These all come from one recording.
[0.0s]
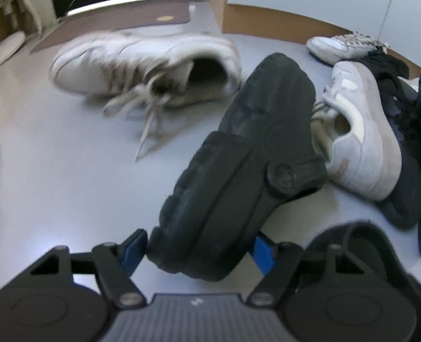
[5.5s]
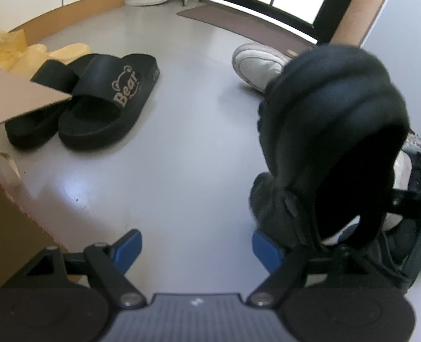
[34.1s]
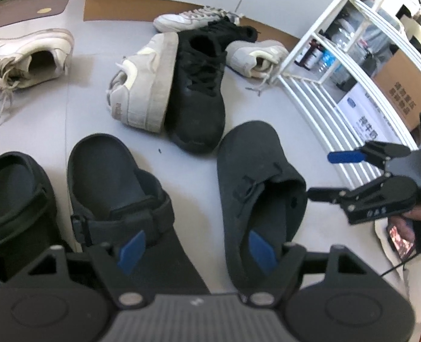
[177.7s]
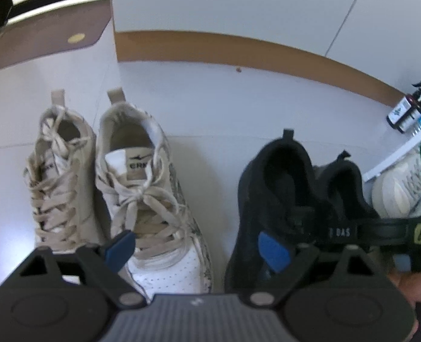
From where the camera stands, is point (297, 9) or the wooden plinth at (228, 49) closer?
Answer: Point (297, 9)
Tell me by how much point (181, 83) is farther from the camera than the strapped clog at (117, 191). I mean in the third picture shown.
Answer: 0.095 metres
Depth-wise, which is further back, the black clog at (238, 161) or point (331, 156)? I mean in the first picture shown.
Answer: Point (331, 156)
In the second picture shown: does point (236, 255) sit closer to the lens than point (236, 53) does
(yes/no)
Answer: Yes
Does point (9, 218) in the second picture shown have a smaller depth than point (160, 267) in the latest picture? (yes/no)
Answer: Yes
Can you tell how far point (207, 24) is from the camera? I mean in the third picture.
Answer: 0.524 metres
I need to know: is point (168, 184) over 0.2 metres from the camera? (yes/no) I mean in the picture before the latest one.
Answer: Yes
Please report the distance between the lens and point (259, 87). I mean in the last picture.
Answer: 0.472 metres
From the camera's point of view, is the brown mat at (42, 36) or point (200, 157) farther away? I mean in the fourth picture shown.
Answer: The brown mat at (42, 36)
